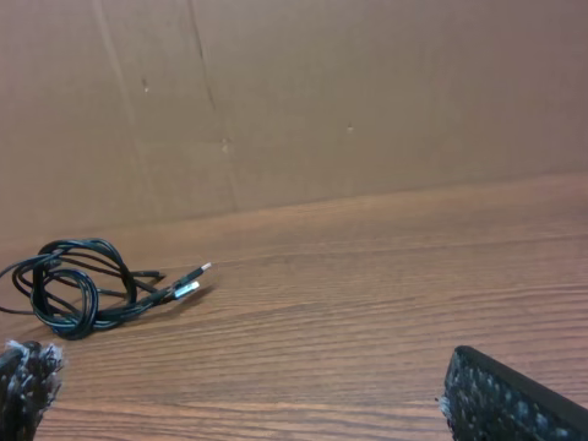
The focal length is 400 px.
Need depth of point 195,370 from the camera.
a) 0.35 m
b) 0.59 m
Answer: a
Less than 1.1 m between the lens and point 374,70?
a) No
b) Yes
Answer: b
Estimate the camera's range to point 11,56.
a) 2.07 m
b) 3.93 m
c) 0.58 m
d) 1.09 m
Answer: c
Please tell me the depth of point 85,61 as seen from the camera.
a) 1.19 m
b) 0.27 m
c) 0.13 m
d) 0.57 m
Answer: d
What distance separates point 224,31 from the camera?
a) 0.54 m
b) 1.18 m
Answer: a
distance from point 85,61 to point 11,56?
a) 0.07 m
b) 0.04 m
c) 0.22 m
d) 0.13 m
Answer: d
